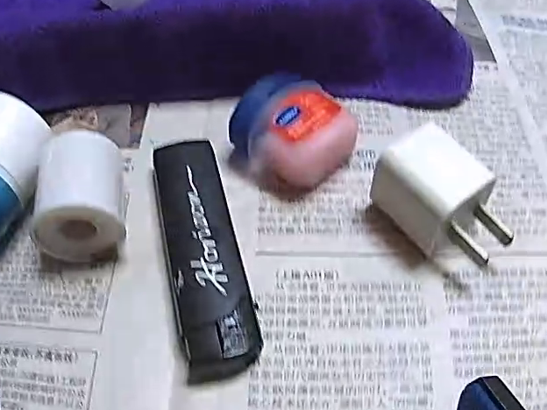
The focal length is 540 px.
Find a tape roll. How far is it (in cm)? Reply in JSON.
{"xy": [79, 194], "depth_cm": 15.1}
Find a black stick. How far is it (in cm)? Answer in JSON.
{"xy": [206, 260], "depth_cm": 15.4}
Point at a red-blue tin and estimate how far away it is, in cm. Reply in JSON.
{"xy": [291, 129], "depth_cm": 17.0}
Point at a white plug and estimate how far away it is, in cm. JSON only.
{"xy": [431, 189], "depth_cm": 14.6}
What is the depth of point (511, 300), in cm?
15.0
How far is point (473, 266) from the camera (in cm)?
15.8
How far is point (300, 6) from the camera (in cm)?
18.1
